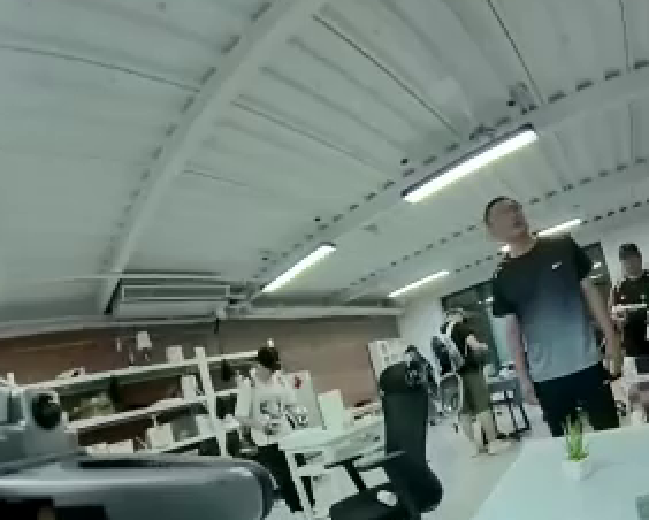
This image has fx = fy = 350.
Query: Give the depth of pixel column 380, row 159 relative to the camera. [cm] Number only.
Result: 319
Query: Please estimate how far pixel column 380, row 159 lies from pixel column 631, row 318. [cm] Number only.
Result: 249
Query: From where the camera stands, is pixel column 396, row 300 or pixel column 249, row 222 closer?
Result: pixel column 249, row 222
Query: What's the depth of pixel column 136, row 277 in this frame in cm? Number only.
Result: 386
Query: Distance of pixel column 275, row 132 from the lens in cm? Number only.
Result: 269
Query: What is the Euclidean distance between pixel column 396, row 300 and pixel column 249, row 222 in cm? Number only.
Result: 263
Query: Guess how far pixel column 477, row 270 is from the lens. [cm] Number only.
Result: 494
